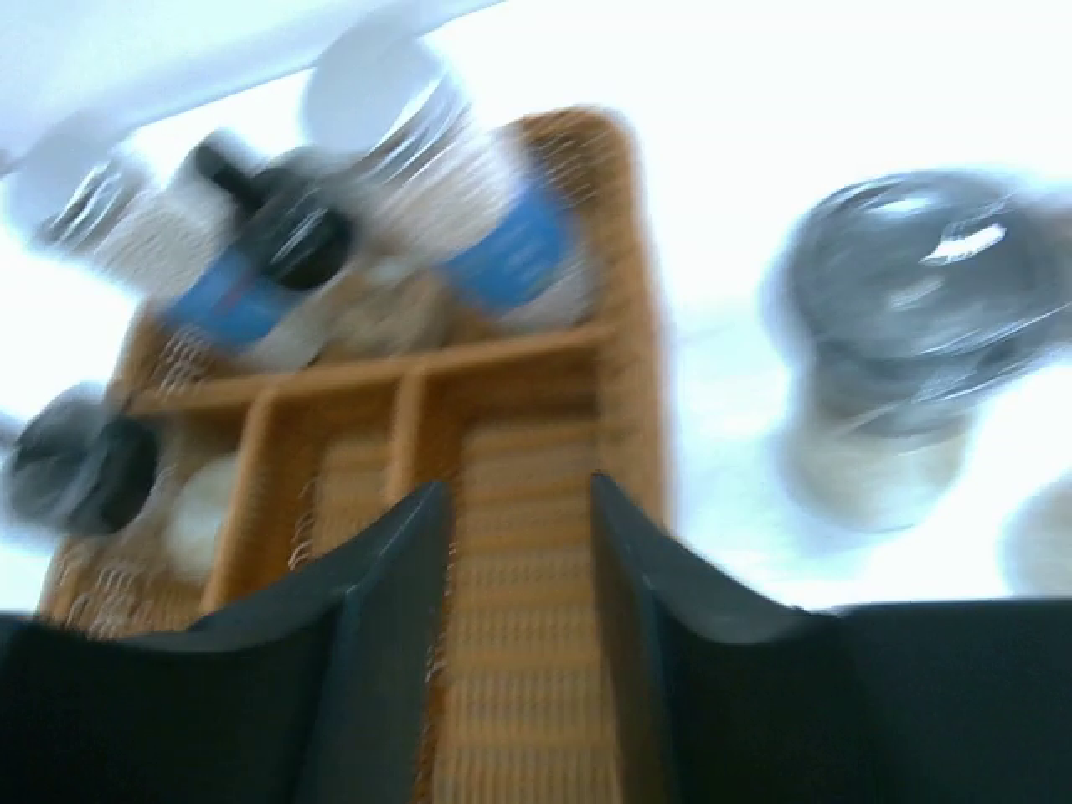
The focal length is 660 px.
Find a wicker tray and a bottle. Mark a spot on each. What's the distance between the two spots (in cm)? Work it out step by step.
Wicker tray: at (511, 419), depth ≈ 31.5 cm
Bottle: at (448, 191), depth ≈ 22.0 cm
Gap across the image ≈ 8.0 cm
Depth gap = 31.5 - 22.0 = 9.5 cm
Distance = √(gap across the image² + depth gap²) = √(8.0² + 9.5²) = 12.4 cm
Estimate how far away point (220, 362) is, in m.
0.397
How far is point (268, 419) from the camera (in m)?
0.312
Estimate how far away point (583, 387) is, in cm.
28.8
